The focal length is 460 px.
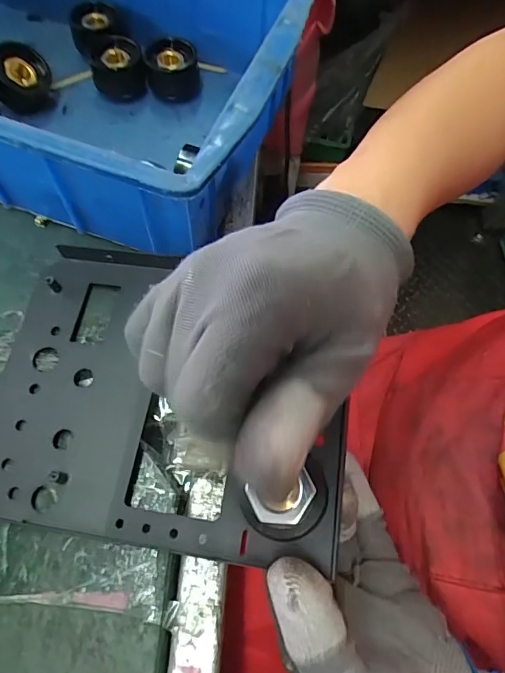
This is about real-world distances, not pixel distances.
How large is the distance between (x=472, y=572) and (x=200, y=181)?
0.278m

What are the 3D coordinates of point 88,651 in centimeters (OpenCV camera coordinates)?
(-7.3, 14.0, 20.6)

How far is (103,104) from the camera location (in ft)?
1.137

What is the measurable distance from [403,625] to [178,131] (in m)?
0.333

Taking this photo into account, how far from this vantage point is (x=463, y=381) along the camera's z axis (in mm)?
347

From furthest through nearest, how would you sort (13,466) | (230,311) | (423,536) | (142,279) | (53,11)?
(53,11), (423,536), (142,279), (13,466), (230,311)

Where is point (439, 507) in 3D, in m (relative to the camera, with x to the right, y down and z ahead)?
(0.126, 0.115, 0.310)

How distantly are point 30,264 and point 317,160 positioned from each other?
1052mm

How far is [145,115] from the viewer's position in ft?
1.126

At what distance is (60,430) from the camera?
0.241 metres

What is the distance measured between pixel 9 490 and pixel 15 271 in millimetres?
134

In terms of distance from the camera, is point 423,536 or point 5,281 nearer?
point 5,281

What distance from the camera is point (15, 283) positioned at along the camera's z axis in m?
0.283

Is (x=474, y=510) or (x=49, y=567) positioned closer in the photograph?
(x=49, y=567)

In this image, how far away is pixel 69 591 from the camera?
0.706 feet

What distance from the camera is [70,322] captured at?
10.62 inches

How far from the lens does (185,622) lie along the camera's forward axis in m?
0.215

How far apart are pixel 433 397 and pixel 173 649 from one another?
0.807ft

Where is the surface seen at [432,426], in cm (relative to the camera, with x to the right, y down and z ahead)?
(13.2, 6.6, 33.9)

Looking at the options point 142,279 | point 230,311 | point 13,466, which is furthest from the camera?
point 142,279

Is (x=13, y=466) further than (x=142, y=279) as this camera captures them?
No

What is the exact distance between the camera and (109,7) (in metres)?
0.358

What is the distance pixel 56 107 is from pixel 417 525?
1.314ft
